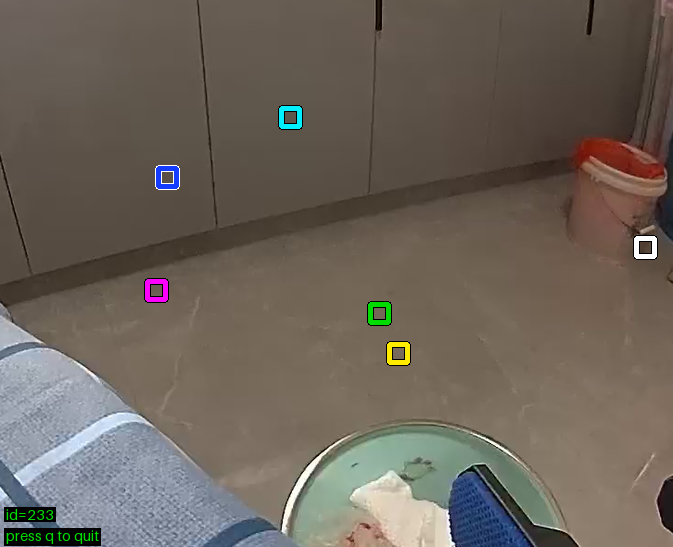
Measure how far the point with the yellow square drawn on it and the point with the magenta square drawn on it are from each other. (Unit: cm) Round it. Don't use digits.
fifty-four centimetres
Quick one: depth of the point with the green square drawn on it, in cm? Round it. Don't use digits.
one hundred twenty-one centimetres
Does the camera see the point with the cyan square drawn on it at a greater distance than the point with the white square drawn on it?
no
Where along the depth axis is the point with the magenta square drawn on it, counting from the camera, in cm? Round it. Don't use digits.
one hundred twenty-two centimetres
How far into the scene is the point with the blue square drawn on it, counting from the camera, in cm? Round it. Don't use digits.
one hundred sixteen centimetres
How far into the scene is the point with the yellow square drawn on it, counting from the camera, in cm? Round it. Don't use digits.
one hundred twelve centimetres
